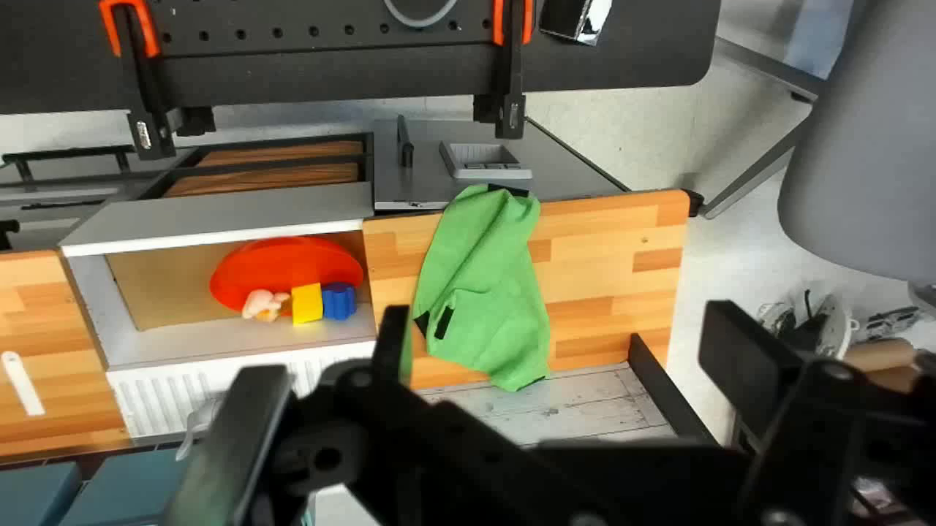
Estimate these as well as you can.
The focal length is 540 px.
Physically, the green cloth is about 238 millimeters in length.
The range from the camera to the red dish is 661 millimeters.
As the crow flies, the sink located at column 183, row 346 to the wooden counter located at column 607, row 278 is 547 millimeters.
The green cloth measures 150 millimeters across.
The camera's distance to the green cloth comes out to 654 millimeters.
